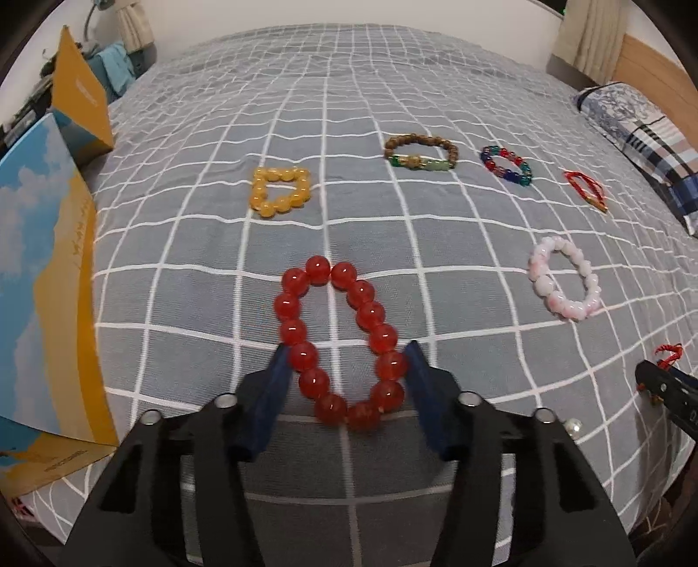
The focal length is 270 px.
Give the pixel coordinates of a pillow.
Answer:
[645,131]

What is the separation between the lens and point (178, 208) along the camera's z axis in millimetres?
153

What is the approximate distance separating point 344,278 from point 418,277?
0.128 feet

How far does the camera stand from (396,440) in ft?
0.317

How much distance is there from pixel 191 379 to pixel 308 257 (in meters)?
0.087

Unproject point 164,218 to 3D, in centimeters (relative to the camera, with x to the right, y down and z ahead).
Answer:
(-12.5, -4.7, 14.8)

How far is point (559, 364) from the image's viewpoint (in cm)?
11.0

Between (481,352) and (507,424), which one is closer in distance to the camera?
(507,424)

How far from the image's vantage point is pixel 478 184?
18.1cm

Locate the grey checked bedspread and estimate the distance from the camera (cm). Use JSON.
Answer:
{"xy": [349, 109], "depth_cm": 25.3}

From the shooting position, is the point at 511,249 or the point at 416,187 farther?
the point at 416,187

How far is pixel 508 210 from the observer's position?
17.0 centimetres

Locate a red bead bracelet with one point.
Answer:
[301,332]

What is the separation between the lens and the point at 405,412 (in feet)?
0.341

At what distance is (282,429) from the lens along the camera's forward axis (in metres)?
0.098

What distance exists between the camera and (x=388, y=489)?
8.4cm

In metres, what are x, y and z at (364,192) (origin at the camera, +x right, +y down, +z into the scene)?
(0.011, -0.063, 0.170)

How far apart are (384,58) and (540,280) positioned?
0.696m

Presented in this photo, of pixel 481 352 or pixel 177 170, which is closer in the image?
pixel 481 352

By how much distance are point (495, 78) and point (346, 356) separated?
0.911 metres
